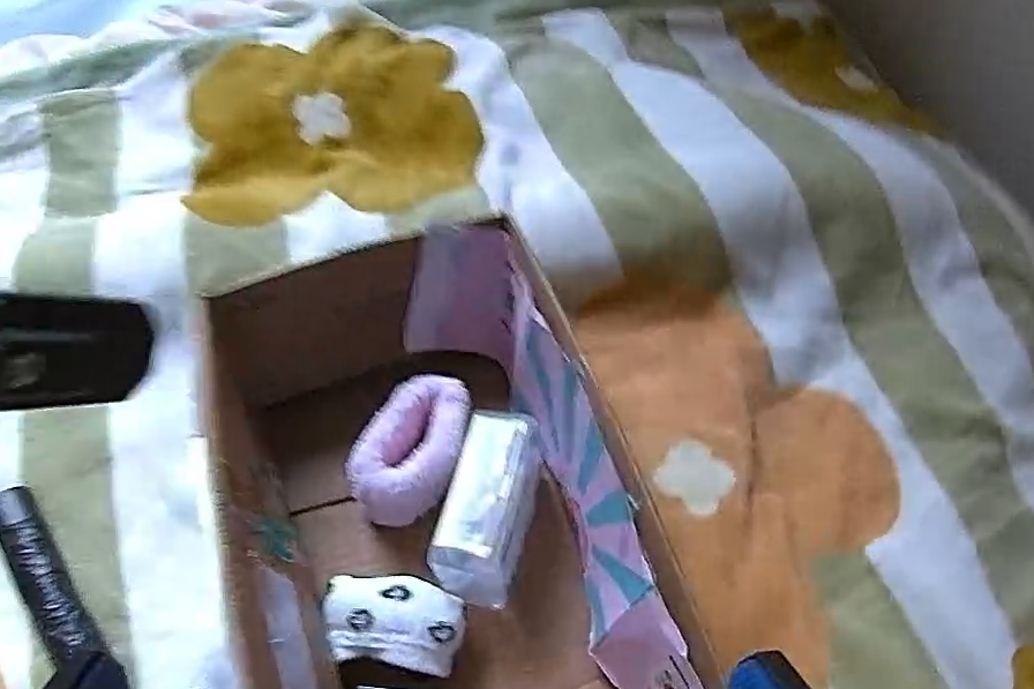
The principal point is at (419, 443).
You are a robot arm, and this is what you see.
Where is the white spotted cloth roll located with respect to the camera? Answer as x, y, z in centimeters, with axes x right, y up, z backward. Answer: (-1.2, -8.2, -32.4)
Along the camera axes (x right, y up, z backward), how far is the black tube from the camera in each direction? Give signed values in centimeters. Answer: (-22.6, -7.0, -37.5)
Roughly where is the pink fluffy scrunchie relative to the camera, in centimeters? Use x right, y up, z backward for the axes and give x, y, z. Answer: (-0.7, -0.1, -37.1)
